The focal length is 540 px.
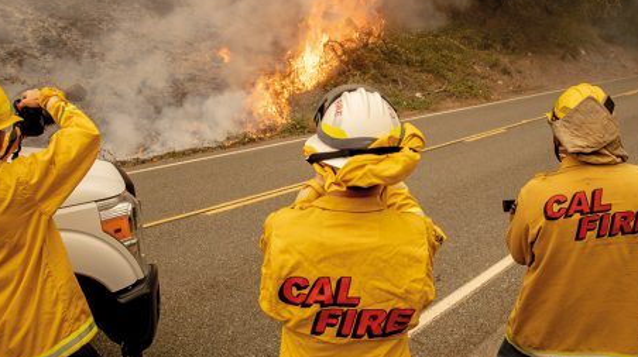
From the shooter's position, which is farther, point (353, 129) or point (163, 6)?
point (163, 6)

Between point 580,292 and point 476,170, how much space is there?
7202 millimetres

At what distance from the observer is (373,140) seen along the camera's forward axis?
174cm

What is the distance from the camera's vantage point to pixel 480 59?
961 inches

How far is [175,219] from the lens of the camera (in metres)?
6.81

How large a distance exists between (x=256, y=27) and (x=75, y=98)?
23.5ft

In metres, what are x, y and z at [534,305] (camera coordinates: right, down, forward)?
(1.06, 0.63, 2.73)

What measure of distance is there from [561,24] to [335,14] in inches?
635

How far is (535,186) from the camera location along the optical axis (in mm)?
2702

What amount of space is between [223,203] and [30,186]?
210 inches

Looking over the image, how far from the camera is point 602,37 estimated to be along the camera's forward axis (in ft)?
116

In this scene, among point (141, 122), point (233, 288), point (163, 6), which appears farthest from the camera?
point (163, 6)

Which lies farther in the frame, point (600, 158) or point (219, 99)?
point (219, 99)

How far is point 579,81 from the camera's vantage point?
27325 millimetres

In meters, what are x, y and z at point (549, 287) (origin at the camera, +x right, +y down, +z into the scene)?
(1.11, 0.53, 2.67)

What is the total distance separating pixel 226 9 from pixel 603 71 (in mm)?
22752

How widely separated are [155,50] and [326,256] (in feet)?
47.0

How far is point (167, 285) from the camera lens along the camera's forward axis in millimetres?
5042

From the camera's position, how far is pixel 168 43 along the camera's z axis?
15.3m

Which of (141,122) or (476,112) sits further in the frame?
(476,112)

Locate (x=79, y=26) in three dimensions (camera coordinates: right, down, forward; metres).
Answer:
(-6.61, -4.21, 14.52)

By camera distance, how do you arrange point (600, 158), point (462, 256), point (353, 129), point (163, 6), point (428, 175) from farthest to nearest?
point (163, 6)
point (428, 175)
point (462, 256)
point (600, 158)
point (353, 129)

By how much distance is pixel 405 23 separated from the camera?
25029mm
